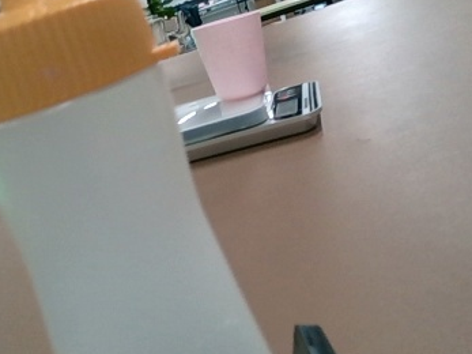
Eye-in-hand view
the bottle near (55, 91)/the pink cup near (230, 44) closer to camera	The bottle
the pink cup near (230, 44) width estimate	64 mm
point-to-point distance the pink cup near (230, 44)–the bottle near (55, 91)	448 mm
